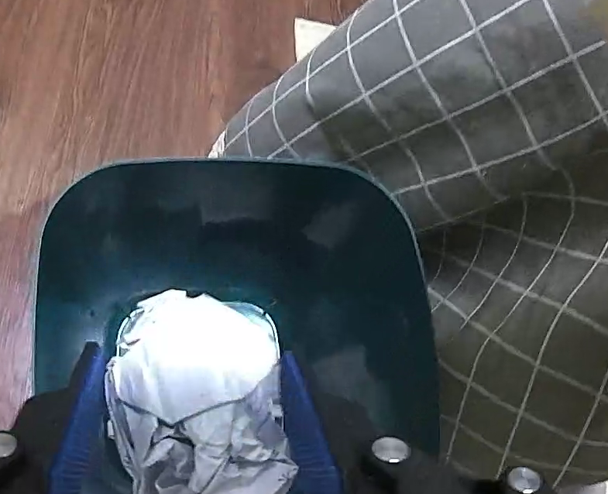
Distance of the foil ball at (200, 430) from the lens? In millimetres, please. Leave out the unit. 85
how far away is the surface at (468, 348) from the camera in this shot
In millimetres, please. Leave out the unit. 278
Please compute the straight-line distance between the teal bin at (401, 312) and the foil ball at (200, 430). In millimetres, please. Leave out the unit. 236
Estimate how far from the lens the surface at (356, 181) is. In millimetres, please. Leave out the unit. 297
